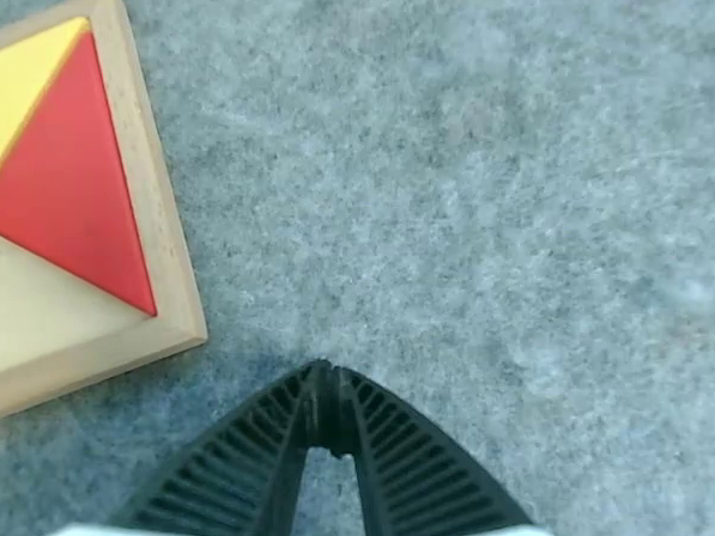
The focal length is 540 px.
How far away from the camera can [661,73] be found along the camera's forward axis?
0.15 meters

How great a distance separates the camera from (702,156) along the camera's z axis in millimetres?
140

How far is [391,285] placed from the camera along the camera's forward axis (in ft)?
0.48

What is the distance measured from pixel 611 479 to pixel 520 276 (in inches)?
2.07

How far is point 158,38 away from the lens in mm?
177

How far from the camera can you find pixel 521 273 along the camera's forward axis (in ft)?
0.46

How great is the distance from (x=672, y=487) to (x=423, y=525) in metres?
0.08

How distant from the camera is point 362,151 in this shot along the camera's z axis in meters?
0.16

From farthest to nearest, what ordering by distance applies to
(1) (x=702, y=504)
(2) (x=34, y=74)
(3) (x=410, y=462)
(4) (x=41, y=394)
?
(2) (x=34, y=74) > (4) (x=41, y=394) > (1) (x=702, y=504) > (3) (x=410, y=462)

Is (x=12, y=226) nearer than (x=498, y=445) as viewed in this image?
No

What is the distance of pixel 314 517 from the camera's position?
0.444ft

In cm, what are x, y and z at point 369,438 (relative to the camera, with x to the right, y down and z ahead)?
(0.2, 3.2, 10.0)

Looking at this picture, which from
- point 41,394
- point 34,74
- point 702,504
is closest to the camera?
point 702,504

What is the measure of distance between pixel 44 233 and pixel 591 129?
0.504ft

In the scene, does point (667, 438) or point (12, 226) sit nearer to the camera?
point (667, 438)

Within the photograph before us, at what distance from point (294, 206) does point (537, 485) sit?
3.82 inches

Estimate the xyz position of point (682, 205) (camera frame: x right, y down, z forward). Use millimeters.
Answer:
(83, -16, 138)

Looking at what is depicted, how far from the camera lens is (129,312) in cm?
15.0

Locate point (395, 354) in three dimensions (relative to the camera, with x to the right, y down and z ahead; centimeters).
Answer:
(1.0, 2.3, 14.1)

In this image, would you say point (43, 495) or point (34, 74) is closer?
point (43, 495)

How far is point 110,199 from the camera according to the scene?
0.505ft

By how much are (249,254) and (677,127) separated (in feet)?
0.40

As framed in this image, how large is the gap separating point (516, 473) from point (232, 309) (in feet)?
0.28
